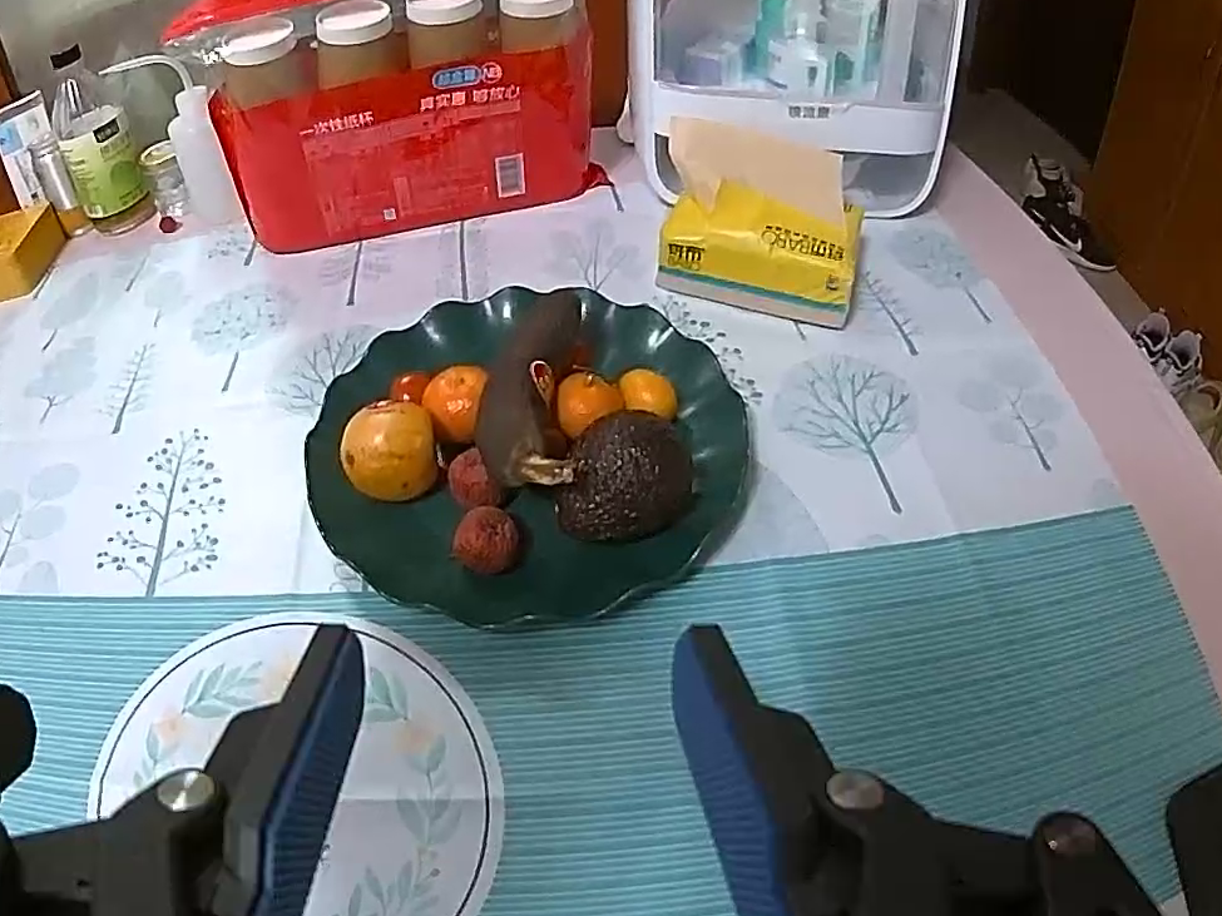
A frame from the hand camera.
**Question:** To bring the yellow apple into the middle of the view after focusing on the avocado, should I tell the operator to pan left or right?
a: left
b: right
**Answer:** a

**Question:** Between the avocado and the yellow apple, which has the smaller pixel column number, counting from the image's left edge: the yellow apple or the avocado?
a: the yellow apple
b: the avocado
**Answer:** a

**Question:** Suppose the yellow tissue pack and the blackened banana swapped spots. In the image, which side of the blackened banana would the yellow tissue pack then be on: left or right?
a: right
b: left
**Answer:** b

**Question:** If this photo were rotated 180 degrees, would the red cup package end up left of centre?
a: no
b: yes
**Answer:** a

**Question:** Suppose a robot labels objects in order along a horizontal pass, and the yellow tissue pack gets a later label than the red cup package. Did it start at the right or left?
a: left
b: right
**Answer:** a

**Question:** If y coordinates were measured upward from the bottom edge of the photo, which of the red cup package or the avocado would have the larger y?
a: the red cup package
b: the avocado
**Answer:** a

